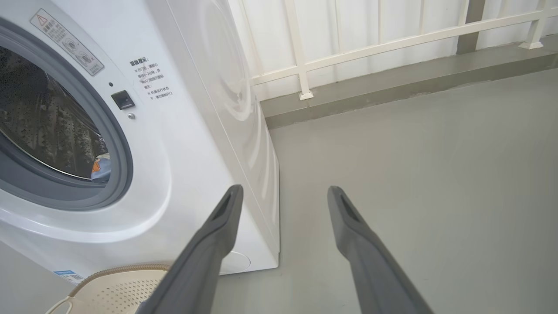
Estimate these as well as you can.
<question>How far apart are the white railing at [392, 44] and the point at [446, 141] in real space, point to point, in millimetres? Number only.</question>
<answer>522</answer>
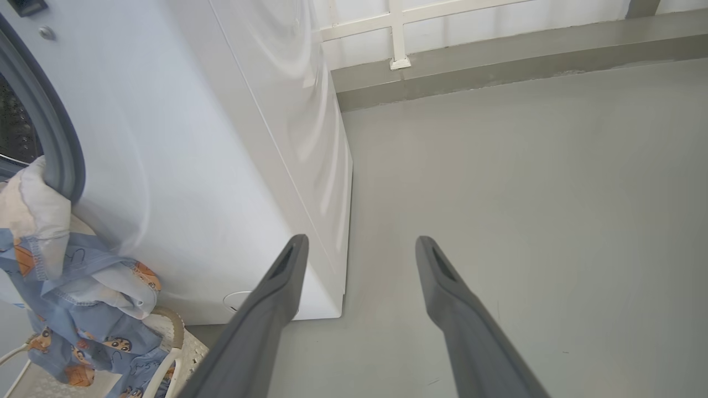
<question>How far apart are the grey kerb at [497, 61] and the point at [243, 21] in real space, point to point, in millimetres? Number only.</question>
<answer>807</answer>
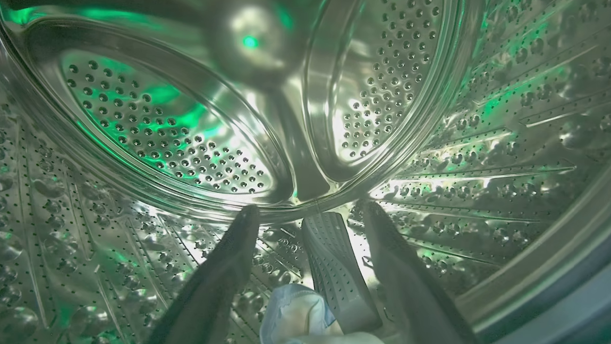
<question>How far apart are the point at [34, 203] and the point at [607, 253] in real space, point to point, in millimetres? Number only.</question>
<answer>395</answer>
